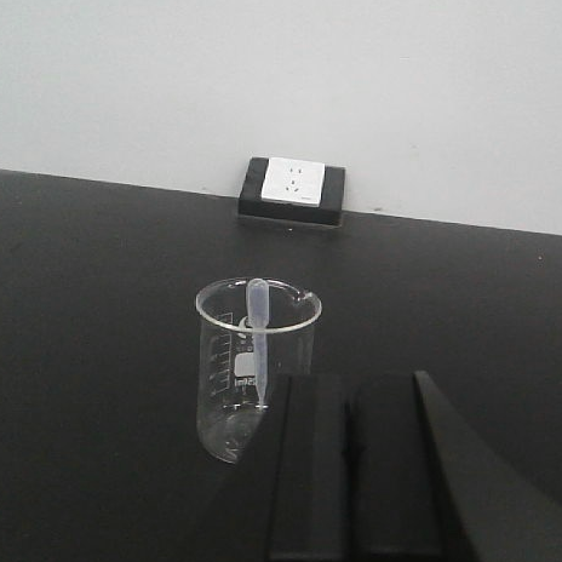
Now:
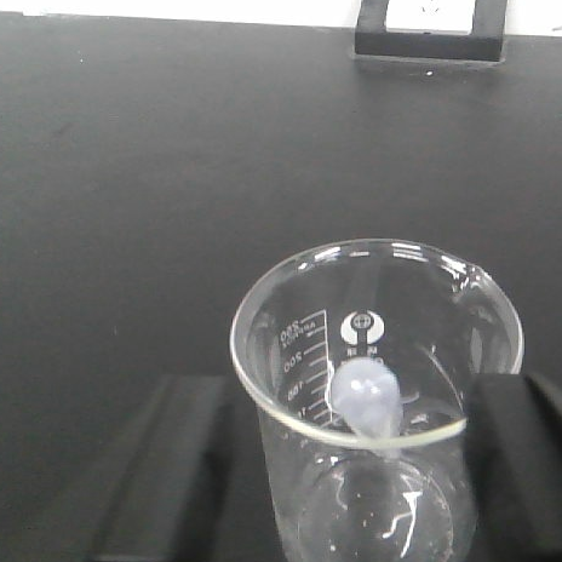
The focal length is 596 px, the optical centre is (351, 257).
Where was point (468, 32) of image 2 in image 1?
[317, 205]
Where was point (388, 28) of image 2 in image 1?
[262, 198]
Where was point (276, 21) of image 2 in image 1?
[177, 188]
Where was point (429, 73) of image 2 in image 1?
[290, 229]
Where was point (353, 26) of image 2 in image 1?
[237, 196]
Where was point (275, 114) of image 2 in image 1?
[180, 247]
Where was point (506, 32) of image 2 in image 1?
[343, 208]
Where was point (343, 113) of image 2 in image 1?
[229, 249]
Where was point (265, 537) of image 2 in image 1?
[192, 438]
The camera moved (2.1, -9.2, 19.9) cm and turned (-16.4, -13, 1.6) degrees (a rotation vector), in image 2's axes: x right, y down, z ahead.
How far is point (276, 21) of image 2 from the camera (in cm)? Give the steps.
Same point in image 1: (177, 188)
Lens distortion: small
Without the rotation = (177, 188) rotated by (16.4, 13, -1.6) degrees = (306, 14)
Parallax in x = 306 - 276 = 30 px
Pixels from centre = 306 - 351 = -45 px
Depth = (focal length * move right - pixels from centre * move ahead) / parallax = (596 * 2.1 - (-45) * 19.9) / 30 = (1251.6 - (-895.5)) / 30 = 2147.1 / 30 = 71.6 cm
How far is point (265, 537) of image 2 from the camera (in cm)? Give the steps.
Same point in image 1: (192, 438)
Lens distortion: small
Without the rotation = (192, 438) rotated by (16.4, 13, -1.6) degrees = (338, 261)
Parallax in y = 261 - 537 = -276 px
Pixels from centre = 261 - 257 = 4 px
Depth = (focal length * move down - pixels from centre * move ahead) / parallax = (596 * (-9.2) - 4 * 19.9) / (-276) = (-5483.2 - 79.6) / (-276) = -5562.8 / (-276) = 20.2 cm
